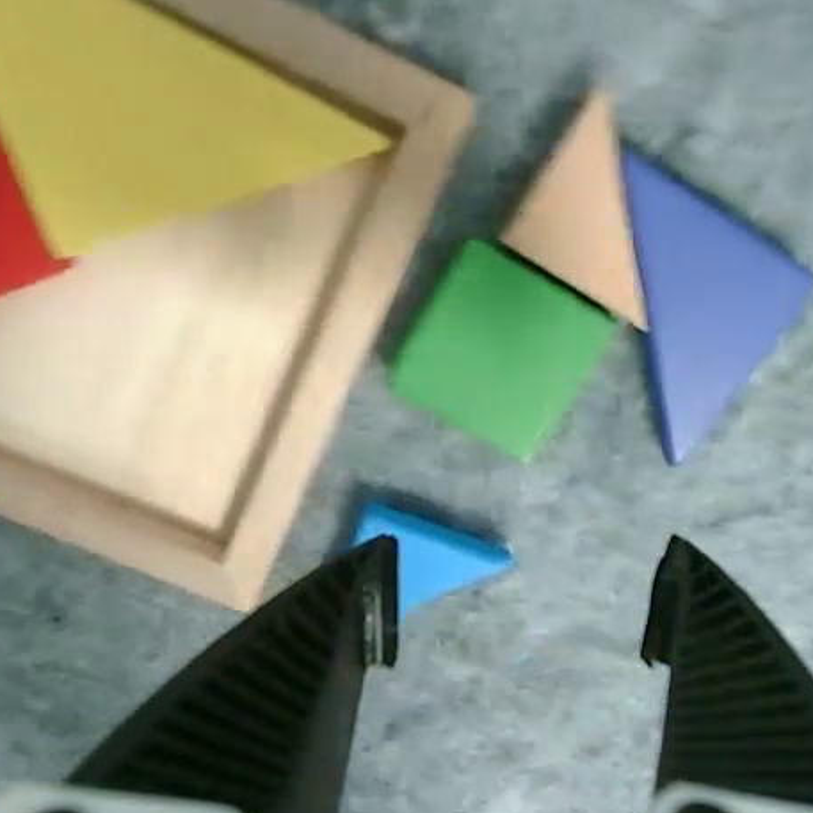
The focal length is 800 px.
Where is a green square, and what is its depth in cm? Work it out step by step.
Pixel: (499, 353)
Endpoints: (455, 425), (547, 277)
Apparent span = sqrt((547 - 455)^2 + (425 - 277)^2) = 174 px
Physical span: about 3.6 cm
Depth = focal length * physical span / apparent span = 800 * 3.6 / 174 = 16.6 cm
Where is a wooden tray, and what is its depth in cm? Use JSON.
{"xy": [139, 406], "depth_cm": 17.7}
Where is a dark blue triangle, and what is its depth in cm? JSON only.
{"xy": [724, 290], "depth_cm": 15.9}
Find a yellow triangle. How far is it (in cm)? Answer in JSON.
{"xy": [132, 121], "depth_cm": 15.3}
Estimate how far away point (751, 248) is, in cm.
15.7
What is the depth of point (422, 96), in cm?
15.0
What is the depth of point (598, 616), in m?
0.193
